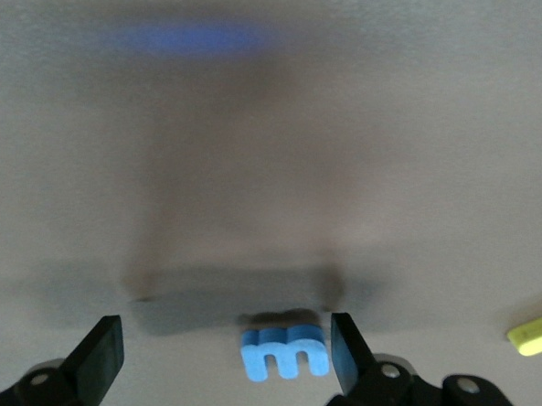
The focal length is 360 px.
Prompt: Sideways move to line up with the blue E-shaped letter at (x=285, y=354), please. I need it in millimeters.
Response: The horizontal offset in the image from the tool tip to the blue E-shaped letter at (x=285, y=354) is 25 millimeters to the right.

